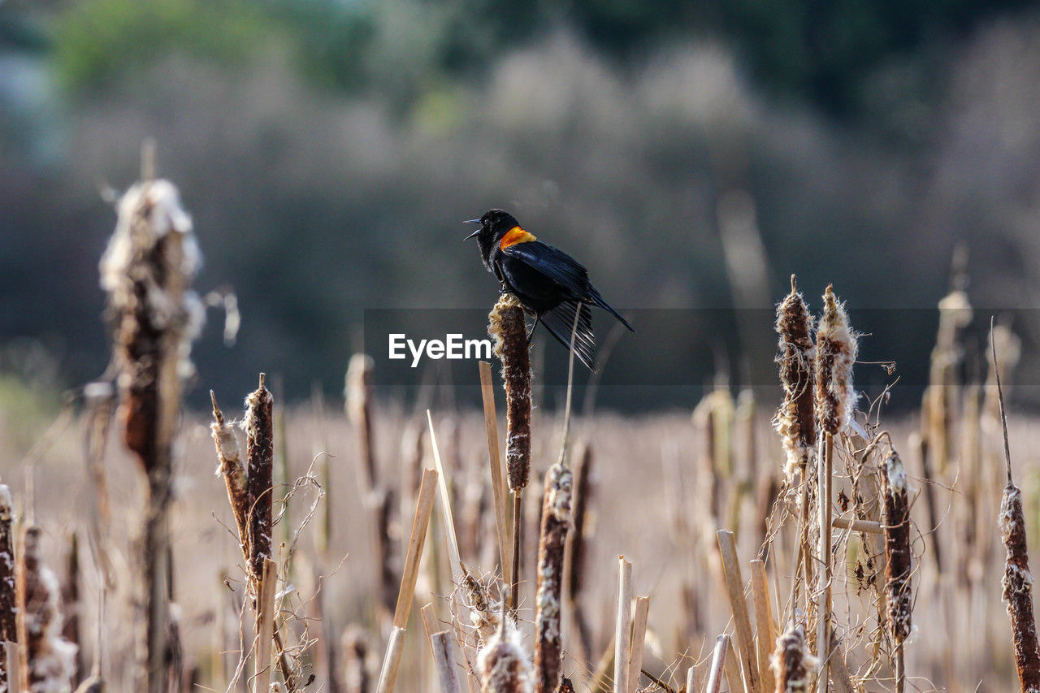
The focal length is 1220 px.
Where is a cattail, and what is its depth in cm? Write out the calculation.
Pixel: (830, 426)
Edge pixels: (821, 692), (833, 289)
Apparent size = sqrt((833 - 821)**2 + (692 - 289)**2) = 403 px
Physical size ~ 32.6 cm
Depth = focal length * physical size / apparent size = 1220 * 32.6 / 403 = 98.7 cm
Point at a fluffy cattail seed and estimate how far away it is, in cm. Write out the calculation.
Pixel: (795, 381)
Edge pixels: (791, 275), (795, 470)
Apparent size = sqrt((795 - 791)**2 + (470 - 275)**2) = 195 px
Physical size ~ 16.6 cm
Depth = focal length * physical size / apparent size = 1220 * 16.6 / 195 = 103.9 cm
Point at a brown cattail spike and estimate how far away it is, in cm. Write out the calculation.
Pixel: (259, 474)
Edge pixels: (257, 580), (261, 374)
Apparent size = sqrt((261 - 257)**2 + (580 - 374)**2) = 206 px
Physical size ~ 16.2 cm
Depth = focal length * physical size / apparent size = 1220 * 16.2 / 206 = 95.9 cm
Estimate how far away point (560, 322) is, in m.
1.347
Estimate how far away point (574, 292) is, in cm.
132.1
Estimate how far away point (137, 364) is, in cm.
72.1
